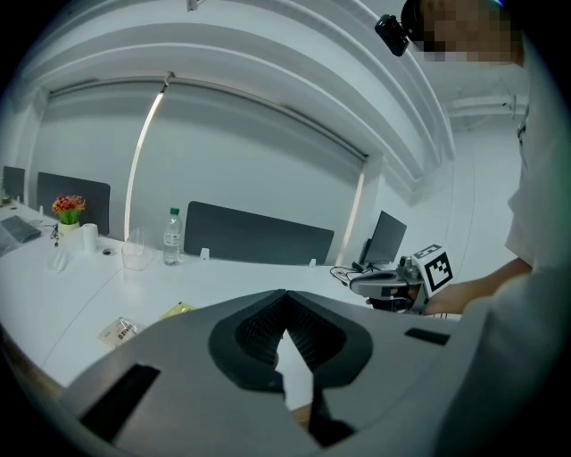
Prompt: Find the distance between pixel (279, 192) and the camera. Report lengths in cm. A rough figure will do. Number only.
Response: 91

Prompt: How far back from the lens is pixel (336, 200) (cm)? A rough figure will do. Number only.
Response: 112

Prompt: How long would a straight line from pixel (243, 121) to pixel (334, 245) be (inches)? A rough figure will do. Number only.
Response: 48

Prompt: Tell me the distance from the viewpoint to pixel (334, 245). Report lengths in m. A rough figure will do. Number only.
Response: 1.21

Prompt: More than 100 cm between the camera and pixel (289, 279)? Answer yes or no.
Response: No.

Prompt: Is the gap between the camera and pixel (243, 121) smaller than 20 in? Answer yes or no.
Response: No.

